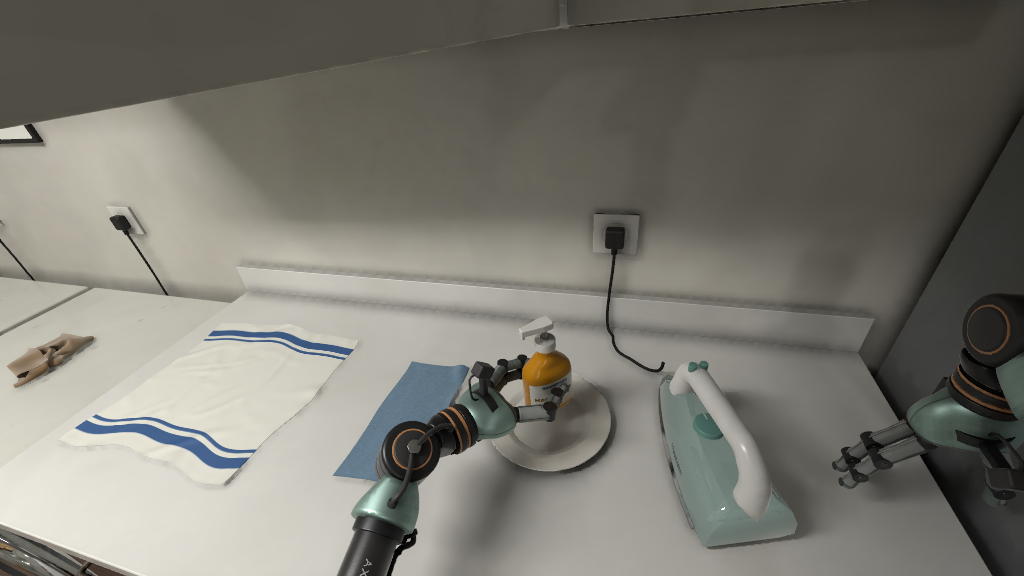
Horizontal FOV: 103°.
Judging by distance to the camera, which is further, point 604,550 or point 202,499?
point 202,499

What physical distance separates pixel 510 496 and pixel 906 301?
75.9cm

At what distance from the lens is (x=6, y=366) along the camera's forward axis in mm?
1015

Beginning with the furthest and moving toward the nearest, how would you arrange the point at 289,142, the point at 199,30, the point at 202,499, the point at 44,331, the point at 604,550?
the point at 44,331, the point at 289,142, the point at 202,499, the point at 604,550, the point at 199,30

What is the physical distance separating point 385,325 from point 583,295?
471 mm

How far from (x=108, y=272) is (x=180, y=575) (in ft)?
4.15

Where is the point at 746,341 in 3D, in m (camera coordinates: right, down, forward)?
(0.473, 0.108, 0.823)

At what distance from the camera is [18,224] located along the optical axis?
1.33 m

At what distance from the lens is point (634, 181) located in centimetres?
72.7

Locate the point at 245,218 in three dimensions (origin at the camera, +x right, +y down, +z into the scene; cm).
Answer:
(-67.7, -17.7, 103.6)

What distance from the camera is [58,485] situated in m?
0.68

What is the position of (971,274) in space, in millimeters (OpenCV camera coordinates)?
(671, -20, 596)

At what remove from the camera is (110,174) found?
3.542 ft

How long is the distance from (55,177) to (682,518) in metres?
1.74

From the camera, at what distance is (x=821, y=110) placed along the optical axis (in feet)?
1.97

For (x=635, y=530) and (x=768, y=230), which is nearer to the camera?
(x=635, y=530)

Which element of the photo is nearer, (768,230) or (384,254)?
(768,230)

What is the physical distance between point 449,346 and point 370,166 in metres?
0.42

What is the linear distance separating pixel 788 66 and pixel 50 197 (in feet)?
6.11

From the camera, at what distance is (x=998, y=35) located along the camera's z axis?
510mm

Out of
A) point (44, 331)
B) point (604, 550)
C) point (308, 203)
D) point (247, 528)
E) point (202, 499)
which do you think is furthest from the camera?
point (44, 331)

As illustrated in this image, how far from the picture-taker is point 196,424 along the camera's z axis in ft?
2.50

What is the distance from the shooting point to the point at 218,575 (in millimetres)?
541
